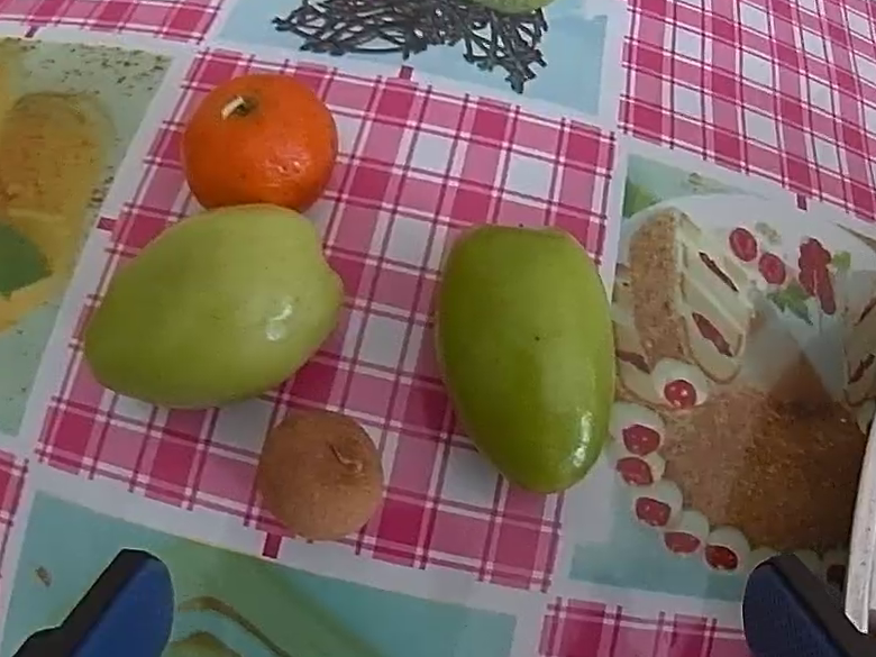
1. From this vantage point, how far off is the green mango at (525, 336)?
About 13.1 cm
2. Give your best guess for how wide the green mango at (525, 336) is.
About 3.5 cm
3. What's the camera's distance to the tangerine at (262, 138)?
About 14.0 cm
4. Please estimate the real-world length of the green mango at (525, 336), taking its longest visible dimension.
About 5.1 cm
